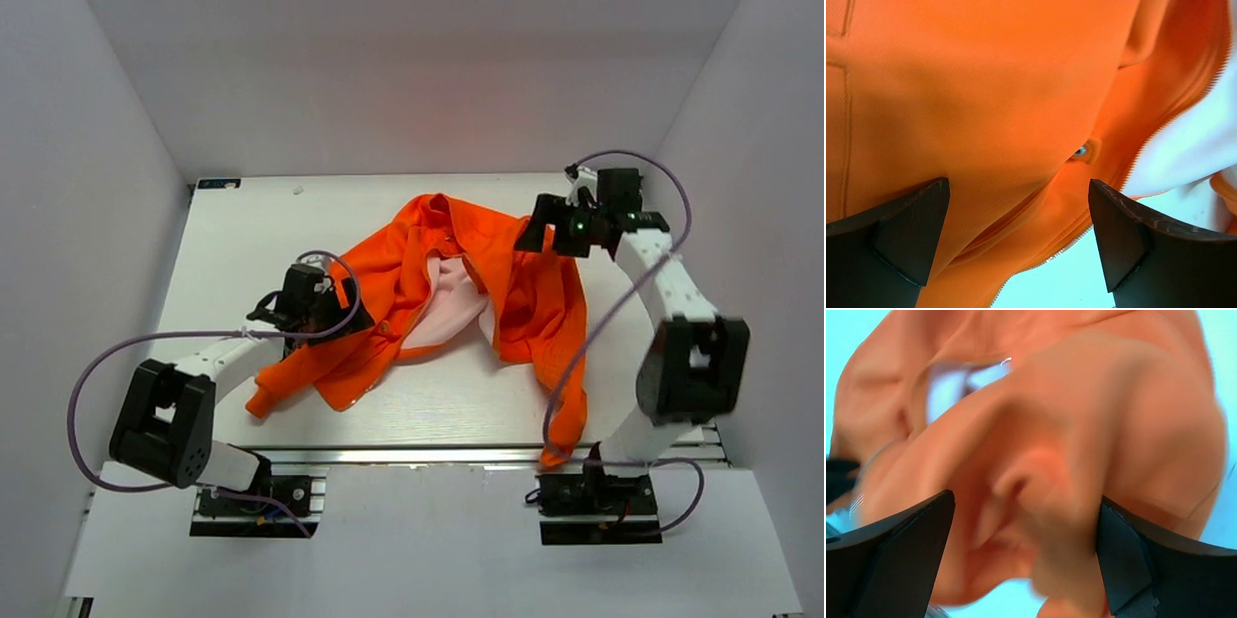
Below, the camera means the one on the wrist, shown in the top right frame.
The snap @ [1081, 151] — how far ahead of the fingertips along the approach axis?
Around 4.1 cm.

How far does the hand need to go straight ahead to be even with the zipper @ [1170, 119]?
Around 6.5 cm.

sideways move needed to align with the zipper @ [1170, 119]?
Right 11.7 cm.

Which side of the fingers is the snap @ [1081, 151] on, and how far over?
Right 4.6 cm.

